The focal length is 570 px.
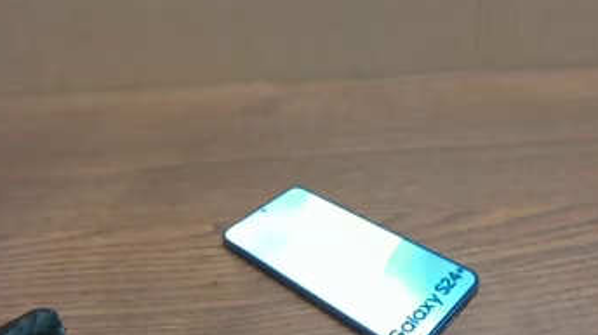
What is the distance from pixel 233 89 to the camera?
0.615m

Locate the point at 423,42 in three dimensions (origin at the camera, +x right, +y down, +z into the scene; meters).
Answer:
(0.136, -0.136, 0.601)

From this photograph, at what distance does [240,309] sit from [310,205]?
3.84 inches

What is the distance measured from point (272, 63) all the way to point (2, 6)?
0.922 ft

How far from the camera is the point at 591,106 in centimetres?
51.7

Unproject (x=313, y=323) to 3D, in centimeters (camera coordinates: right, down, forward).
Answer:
(0.9, 8.8, 32.4)

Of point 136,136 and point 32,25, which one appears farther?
point 32,25

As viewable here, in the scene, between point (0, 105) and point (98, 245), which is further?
point (0, 105)

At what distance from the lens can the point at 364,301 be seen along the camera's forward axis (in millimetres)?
325

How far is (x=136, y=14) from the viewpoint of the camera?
59.5 cm

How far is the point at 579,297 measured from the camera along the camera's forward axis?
0.321 meters

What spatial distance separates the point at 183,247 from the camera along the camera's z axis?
0.393m

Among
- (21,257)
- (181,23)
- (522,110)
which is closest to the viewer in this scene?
(21,257)

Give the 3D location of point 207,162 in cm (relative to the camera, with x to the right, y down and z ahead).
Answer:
(-7.6, -0.5, 48.6)

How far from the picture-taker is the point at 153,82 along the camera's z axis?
63.4 cm

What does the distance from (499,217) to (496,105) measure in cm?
18.2

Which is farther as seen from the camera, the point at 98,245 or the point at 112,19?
the point at 112,19

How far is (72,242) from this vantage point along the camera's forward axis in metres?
0.410

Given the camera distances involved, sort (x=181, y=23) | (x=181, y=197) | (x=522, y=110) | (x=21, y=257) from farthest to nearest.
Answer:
(x=181, y=23) → (x=522, y=110) → (x=181, y=197) → (x=21, y=257)

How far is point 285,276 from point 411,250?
0.263 feet

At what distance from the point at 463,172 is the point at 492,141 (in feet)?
0.197

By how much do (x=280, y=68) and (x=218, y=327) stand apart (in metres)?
0.355

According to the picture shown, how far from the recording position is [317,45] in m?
0.607
